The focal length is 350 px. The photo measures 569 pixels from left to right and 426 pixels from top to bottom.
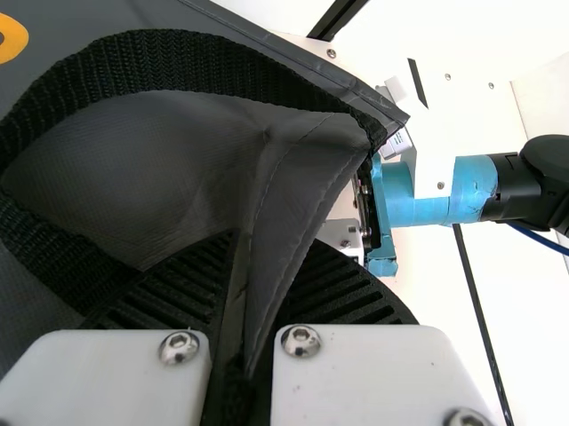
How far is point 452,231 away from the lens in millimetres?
505

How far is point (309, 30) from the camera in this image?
1.445 feet

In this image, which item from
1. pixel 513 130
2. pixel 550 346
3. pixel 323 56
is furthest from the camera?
pixel 513 130

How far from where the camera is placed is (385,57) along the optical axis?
0.522 metres

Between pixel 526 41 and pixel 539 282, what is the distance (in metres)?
0.407

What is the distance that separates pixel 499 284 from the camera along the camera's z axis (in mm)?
530

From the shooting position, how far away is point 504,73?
0.670 metres

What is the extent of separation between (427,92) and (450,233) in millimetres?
229

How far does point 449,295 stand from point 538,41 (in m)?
0.461

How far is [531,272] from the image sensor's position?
0.581 m

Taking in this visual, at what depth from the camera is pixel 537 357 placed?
0.535 m

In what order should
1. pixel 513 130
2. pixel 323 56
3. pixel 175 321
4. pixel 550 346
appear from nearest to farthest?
pixel 175 321 → pixel 323 56 → pixel 550 346 → pixel 513 130

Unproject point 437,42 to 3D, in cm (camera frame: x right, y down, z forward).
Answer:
(23.4, -25.3, 52.5)

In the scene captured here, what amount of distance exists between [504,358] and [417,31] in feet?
1.594

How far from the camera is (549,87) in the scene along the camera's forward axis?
0.658m

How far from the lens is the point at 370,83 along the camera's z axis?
492 millimetres

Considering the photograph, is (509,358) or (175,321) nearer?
(175,321)

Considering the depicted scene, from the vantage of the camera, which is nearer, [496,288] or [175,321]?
[175,321]

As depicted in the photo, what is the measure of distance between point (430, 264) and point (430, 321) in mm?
75

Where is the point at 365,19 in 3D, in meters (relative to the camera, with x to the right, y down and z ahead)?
(0.105, -0.242, 0.443)

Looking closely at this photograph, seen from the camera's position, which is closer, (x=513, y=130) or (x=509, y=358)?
(x=509, y=358)

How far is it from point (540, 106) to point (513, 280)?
1.191 ft

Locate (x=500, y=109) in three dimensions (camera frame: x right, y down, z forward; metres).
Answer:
(0.415, -0.189, 0.661)
